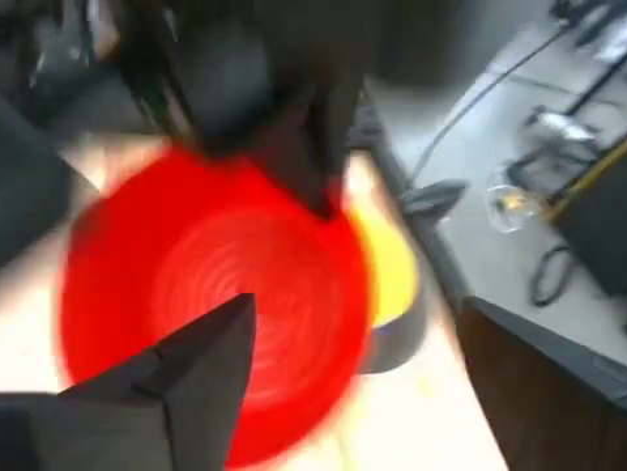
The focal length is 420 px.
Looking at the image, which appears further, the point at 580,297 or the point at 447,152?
the point at 447,152

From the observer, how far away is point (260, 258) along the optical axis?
177 mm

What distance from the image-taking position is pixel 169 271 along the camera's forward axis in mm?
170

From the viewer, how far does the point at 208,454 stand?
7.5cm

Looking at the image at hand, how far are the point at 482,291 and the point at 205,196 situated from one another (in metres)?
1.793

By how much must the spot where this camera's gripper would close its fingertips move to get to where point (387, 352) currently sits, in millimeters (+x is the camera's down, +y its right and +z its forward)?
(65, 40, 195)

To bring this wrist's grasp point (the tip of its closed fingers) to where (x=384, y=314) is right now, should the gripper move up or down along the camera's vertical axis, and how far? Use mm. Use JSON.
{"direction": "down", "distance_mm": 39}

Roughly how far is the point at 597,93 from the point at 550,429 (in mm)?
3677

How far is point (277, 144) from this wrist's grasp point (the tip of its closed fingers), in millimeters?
54

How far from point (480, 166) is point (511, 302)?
0.920m

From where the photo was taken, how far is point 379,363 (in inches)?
11.70

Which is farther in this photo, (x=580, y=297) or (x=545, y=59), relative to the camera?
(x=545, y=59)

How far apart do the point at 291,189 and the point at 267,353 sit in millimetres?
71

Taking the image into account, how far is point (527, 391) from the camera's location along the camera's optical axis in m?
0.076

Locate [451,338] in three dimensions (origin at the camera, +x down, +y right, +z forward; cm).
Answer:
(9.9, 13.4, 40.5)

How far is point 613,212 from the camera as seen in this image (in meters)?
2.025

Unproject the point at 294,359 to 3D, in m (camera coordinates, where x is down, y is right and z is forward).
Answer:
(0.050, -0.008, 0.171)

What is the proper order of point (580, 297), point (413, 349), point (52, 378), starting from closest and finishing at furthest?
point (52, 378)
point (413, 349)
point (580, 297)

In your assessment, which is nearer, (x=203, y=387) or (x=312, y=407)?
(x=203, y=387)

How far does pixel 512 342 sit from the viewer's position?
8.0cm

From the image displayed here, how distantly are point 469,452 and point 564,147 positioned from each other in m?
3.011

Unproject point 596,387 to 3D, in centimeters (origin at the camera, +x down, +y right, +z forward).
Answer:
(2.2, 4.2, 6.1)

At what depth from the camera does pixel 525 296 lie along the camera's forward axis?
1849mm

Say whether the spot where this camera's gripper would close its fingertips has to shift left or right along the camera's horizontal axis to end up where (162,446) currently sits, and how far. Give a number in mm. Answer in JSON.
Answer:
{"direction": "left", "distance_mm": 34}

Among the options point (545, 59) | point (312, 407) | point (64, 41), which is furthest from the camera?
point (545, 59)

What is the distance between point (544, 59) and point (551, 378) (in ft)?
16.355

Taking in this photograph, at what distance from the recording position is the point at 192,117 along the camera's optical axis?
0.103 m
